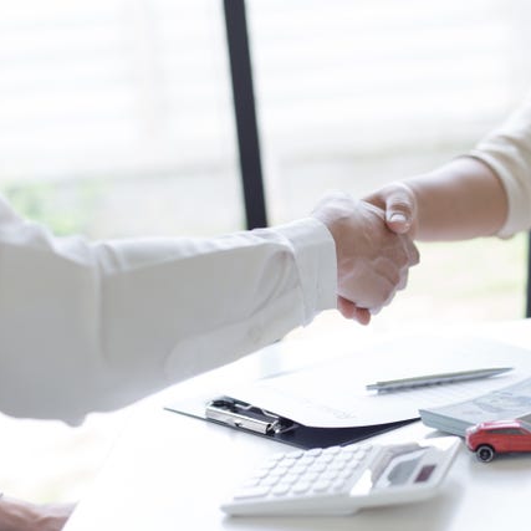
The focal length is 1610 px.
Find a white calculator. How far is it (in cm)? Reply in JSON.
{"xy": [346, 479], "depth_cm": 116.8}
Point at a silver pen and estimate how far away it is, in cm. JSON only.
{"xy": [435, 379], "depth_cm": 140.5}
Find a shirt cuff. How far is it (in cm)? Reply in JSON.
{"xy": [313, 264], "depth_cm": 135.3}
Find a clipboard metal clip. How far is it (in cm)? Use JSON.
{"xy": [246, 417], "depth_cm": 133.9}
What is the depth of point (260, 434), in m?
1.324
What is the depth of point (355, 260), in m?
1.546
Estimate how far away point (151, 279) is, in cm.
121.3
